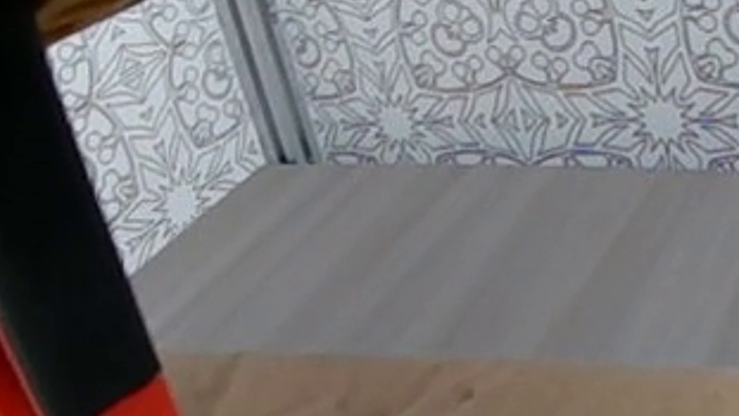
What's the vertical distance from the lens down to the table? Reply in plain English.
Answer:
The camera is at 25.9 centimetres.
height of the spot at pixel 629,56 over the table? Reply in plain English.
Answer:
Its height is 4.6 centimetres.
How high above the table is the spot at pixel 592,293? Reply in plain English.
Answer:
It's 0.0 centimetres up.
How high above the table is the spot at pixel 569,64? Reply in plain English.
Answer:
Its height is 4.2 centimetres.
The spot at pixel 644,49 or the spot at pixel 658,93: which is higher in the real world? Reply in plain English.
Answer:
The spot at pixel 644,49 is higher.
